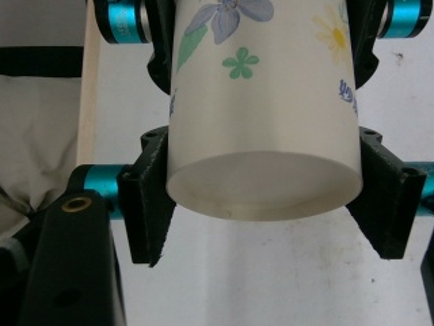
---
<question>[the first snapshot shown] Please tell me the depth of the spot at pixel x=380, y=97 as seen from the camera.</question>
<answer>24.3 cm</answer>
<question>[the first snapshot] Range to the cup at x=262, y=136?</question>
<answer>6.4 cm</answer>
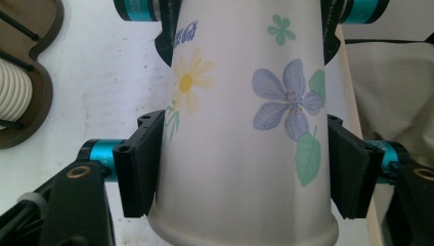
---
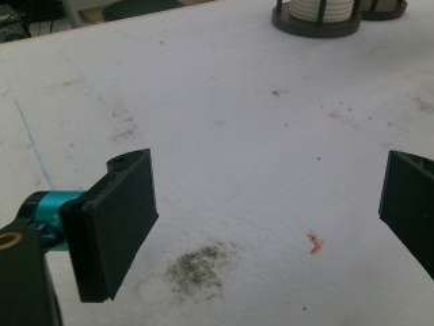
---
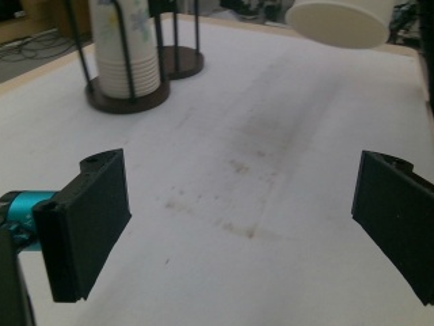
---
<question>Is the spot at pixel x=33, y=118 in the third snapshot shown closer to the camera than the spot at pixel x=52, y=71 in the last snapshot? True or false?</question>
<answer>true</answer>
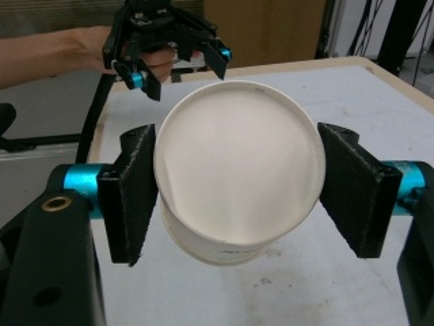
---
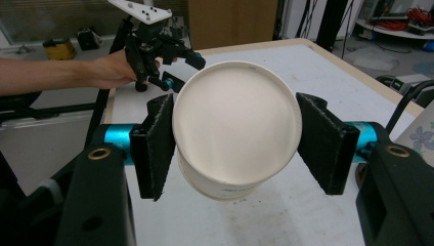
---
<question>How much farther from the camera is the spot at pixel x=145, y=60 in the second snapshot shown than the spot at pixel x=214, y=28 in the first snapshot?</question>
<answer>16.9 cm</answer>
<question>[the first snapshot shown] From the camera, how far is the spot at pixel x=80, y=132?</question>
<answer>22.6 cm</answer>
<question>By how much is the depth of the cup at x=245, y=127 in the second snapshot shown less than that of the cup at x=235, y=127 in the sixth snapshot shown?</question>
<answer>4.3 cm</answer>
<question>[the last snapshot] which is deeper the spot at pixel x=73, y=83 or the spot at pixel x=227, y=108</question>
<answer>the spot at pixel x=73, y=83</answer>
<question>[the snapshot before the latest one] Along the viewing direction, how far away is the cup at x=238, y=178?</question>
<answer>9.9 cm</answer>
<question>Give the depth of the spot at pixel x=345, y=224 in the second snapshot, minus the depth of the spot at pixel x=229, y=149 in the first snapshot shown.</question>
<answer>12.0 cm</answer>
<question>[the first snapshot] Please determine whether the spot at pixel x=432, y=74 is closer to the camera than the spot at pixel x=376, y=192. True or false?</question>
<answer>false</answer>
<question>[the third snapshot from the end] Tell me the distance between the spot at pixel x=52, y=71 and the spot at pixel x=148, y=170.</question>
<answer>28.2 cm</answer>
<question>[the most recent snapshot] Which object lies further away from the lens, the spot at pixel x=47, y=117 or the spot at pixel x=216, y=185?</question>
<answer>the spot at pixel x=47, y=117</answer>
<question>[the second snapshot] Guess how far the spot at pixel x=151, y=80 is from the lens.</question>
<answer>23.5 cm</answer>
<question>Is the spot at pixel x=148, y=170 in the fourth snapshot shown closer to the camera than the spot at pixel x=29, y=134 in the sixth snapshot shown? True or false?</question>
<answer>true</answer>
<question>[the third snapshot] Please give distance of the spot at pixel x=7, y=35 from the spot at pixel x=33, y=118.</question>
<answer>143.2 cm</answer>
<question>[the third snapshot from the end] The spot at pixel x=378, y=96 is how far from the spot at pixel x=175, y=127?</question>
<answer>28.2 cm</answer>
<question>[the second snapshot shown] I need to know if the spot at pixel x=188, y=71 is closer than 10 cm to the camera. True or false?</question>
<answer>true</answer>
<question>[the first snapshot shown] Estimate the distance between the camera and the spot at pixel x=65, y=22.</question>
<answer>90.1 cm</answer>
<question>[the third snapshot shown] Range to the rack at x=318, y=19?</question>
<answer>31.0 cm</answer>
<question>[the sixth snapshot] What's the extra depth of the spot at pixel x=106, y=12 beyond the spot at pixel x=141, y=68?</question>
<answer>146.4 cm</answer>
